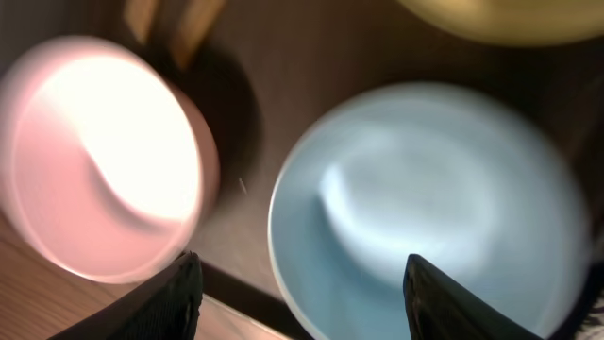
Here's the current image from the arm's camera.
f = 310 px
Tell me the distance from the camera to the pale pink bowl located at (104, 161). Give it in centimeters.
21.0
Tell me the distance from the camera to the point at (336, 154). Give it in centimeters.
18.4
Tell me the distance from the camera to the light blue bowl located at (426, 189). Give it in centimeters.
17.7
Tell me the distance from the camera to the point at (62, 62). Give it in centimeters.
15.8
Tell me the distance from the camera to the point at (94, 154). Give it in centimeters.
20.8
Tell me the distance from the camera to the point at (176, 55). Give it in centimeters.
19.3
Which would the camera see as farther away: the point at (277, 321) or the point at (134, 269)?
point at (277, 321)
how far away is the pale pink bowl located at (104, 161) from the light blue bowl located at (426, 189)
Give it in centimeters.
21.1
